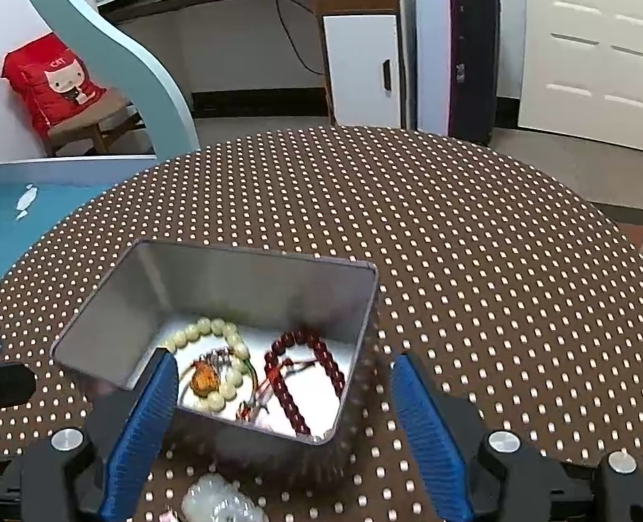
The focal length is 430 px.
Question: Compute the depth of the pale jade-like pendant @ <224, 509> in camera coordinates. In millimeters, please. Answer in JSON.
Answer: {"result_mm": 177}

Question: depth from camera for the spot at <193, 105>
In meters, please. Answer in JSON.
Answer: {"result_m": 2.442}

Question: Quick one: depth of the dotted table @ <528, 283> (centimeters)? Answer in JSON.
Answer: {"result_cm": 27.6}

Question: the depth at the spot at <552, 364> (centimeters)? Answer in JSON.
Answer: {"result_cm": 22.6}

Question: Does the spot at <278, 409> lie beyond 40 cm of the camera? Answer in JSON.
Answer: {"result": false}

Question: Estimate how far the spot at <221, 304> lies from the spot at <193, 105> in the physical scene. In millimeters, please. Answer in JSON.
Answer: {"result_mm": 2499}

